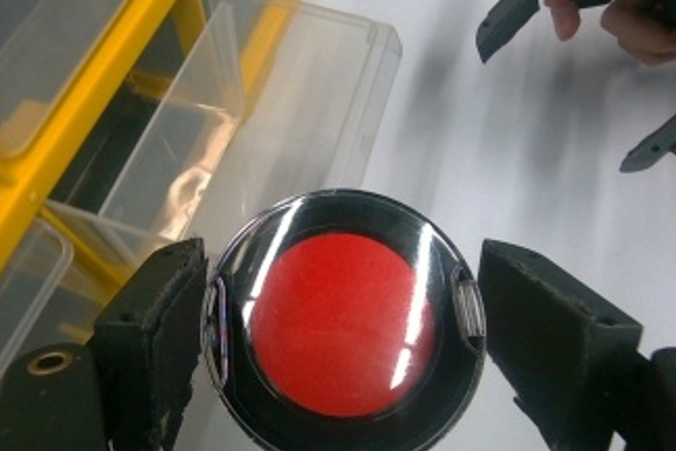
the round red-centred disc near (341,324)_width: 33 mm
